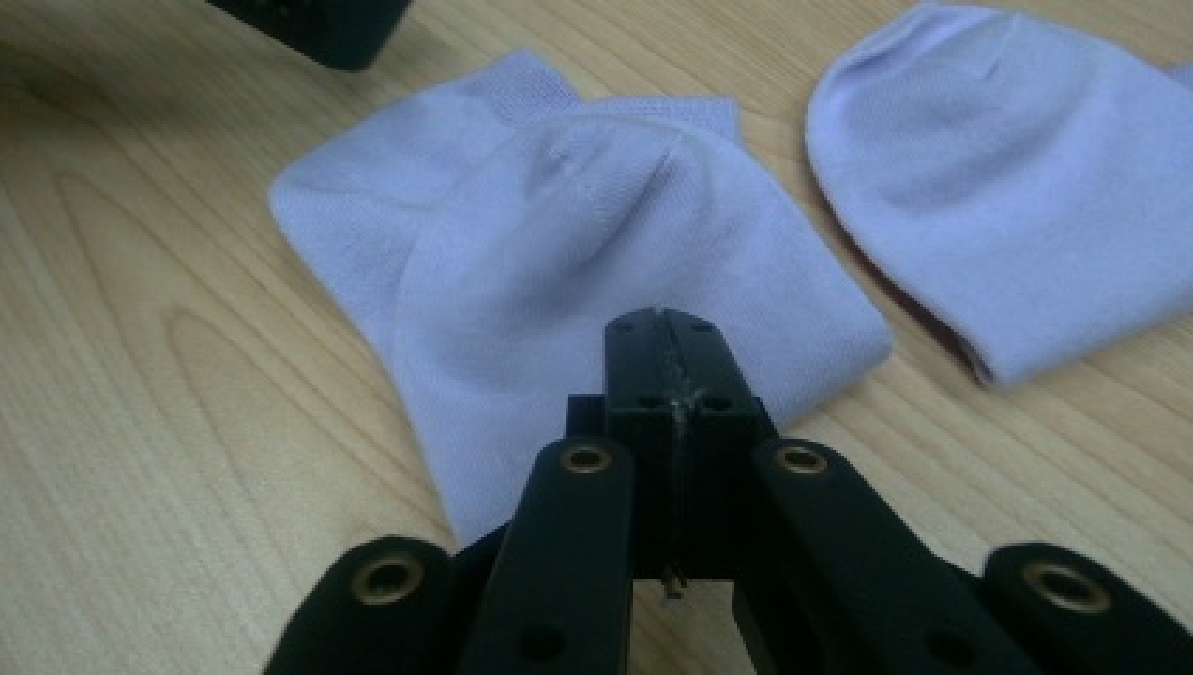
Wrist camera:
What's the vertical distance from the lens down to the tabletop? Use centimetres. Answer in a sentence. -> It's 10.7 cm up.
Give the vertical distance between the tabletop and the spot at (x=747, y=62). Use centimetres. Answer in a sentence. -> Its height is 0.0 cm.
